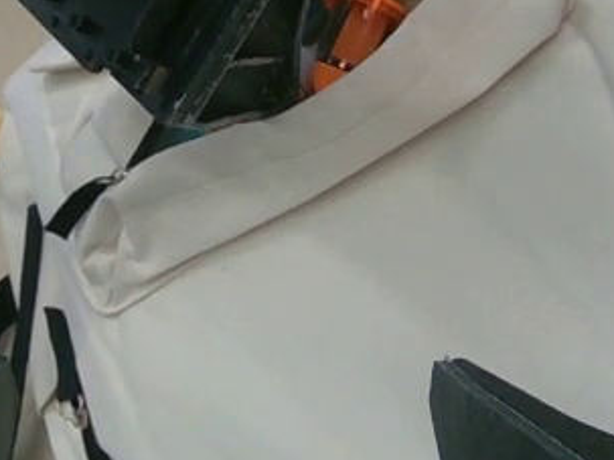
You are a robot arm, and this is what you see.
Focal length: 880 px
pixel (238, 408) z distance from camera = 13.1 inches
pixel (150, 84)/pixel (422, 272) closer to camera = pixel (150, 84)
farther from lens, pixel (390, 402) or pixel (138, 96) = pixel (390, 402)
